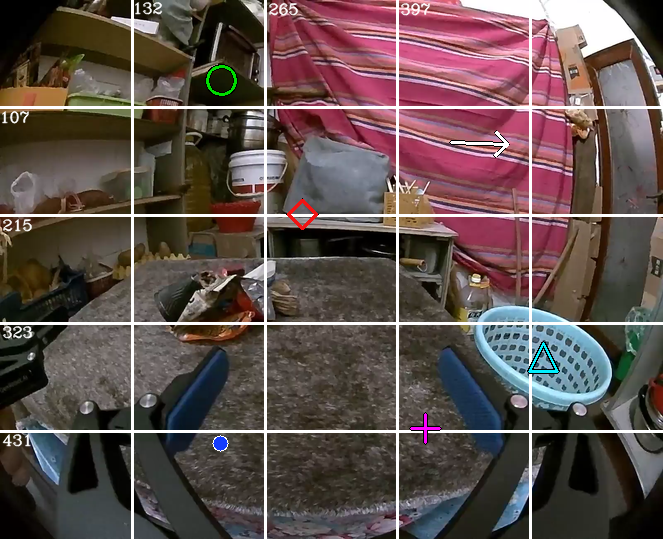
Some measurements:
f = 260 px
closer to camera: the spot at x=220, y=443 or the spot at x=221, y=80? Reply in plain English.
Should be the spot at x=220, y=443.

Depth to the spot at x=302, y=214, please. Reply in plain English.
About 46.4 inches.

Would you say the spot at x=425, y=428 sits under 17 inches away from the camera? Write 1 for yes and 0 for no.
1

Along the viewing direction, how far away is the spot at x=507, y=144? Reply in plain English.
Roughly 41.6 inches.

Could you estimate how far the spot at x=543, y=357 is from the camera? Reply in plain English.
Its depth is about 13.5 inches.

